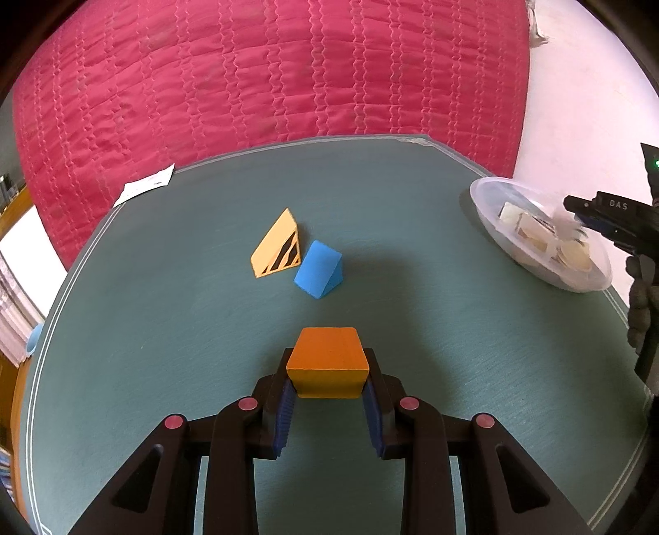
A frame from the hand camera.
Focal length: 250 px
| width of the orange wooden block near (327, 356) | 33 millimeters |
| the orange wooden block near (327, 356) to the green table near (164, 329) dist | 153 millimeters |
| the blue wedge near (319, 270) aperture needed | 34 millimeters |
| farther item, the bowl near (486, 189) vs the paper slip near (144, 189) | the paper slip |
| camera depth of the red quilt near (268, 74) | 402 millimeters |
